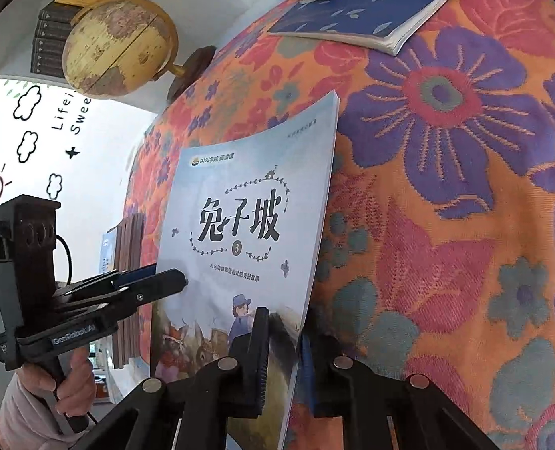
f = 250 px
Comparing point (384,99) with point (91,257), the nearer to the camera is point (384,99).
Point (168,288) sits 16.6 centimeters from the camera.
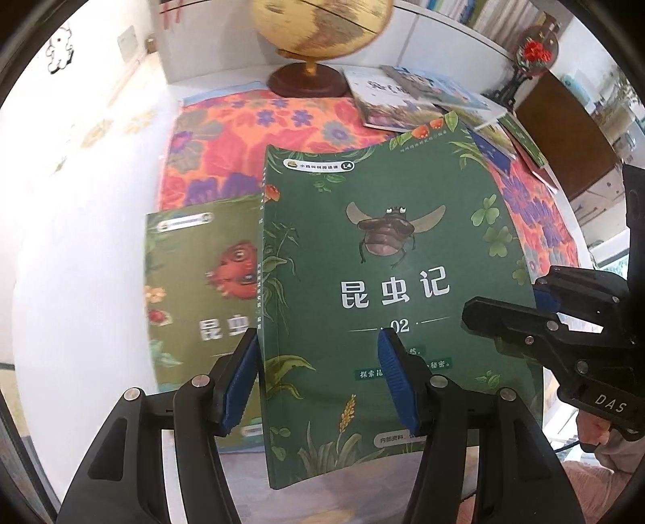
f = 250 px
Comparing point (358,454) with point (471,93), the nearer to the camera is point (358,454).
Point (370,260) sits 13.5 centimeters from the camera.
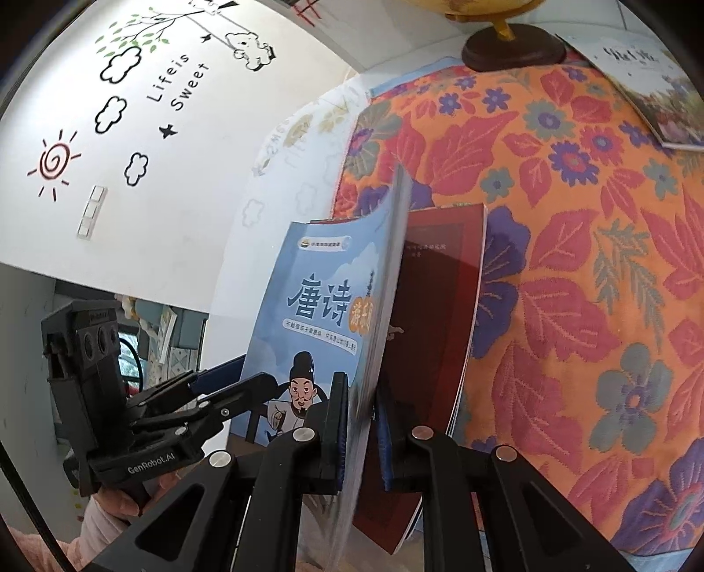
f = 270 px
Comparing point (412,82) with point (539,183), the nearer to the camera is point (539,183).
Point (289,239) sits 22.2 centimeters from the camera.
